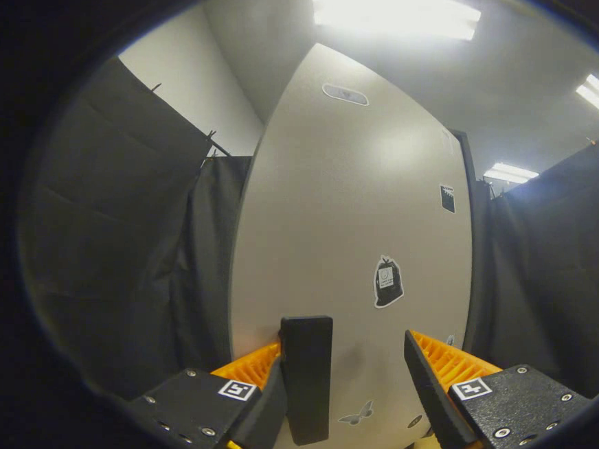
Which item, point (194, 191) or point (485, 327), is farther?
point (194, 191)

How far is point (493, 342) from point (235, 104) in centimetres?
267.0

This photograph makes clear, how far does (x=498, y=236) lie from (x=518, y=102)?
1.611 m

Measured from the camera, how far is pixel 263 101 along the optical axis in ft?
6.287

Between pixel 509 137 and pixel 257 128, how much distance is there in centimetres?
270.5

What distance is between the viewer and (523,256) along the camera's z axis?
25.66 inches

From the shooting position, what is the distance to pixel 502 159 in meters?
1.822

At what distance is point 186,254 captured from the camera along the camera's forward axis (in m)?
1.040

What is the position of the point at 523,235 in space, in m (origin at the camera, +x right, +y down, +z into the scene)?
(1.055, 0.036, 0.679)

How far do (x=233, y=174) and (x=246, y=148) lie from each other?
0.934 meters

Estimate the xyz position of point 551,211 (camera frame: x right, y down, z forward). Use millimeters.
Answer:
(1113, -105, 533)

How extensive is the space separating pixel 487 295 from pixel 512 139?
2111 mm

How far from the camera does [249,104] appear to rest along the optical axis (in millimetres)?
1913

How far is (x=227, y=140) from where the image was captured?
5.566ft

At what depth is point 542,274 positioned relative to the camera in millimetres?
517

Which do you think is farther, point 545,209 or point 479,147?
point 479,147

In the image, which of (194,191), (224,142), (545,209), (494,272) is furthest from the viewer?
(224,142)

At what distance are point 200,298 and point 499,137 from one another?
303.2 centimetres

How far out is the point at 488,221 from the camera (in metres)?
0.935

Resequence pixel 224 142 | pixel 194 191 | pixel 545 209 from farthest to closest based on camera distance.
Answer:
pixel 224 142, pixel 194 191, pixel 545 209

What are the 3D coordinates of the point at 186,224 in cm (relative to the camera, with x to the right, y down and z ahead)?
(-60.6, -1.3, 109.1)

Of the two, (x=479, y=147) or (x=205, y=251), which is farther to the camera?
(x=479, y=147)

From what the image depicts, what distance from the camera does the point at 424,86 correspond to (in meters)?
1.364
